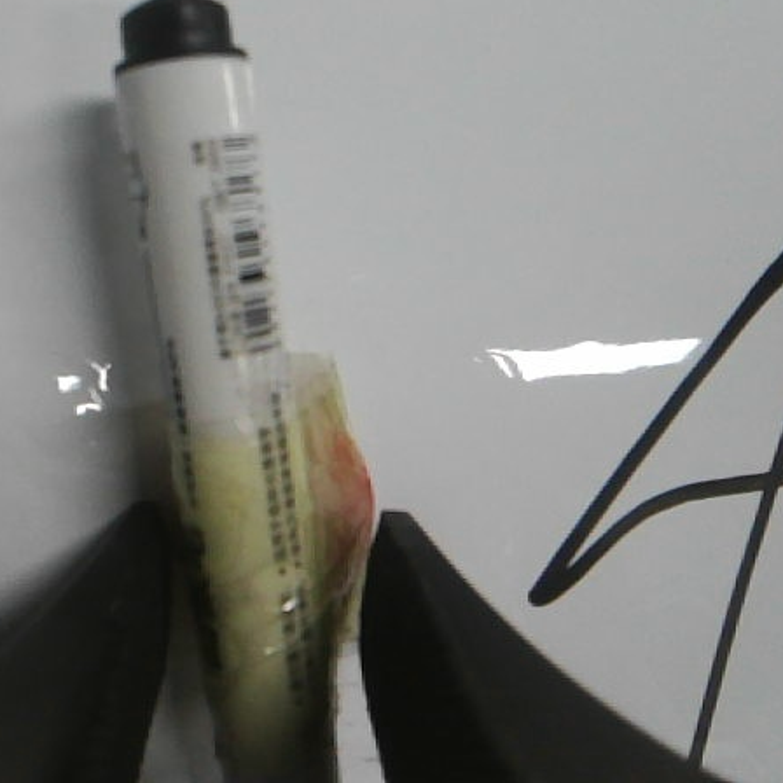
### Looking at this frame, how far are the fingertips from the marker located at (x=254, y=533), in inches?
It's 0.8 in.

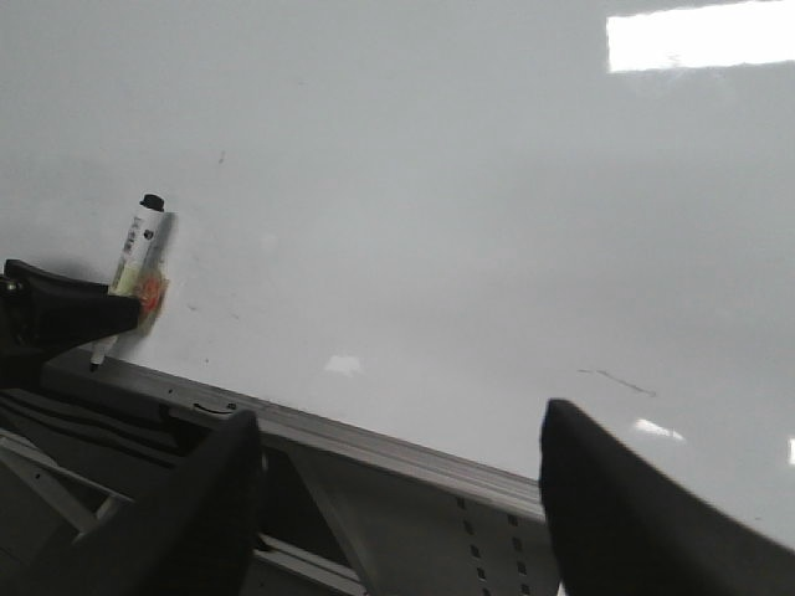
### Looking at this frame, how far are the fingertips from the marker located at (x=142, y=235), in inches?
It's 14.0 in.

